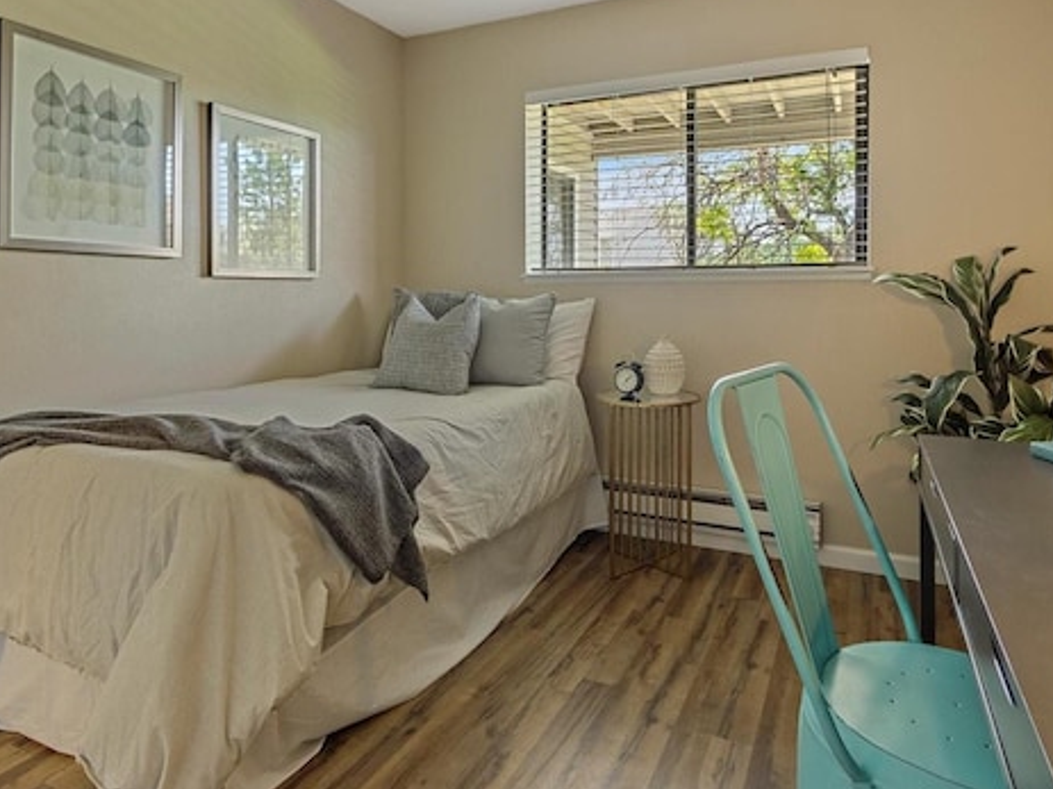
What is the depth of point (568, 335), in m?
3.002
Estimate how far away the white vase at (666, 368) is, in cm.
274.0
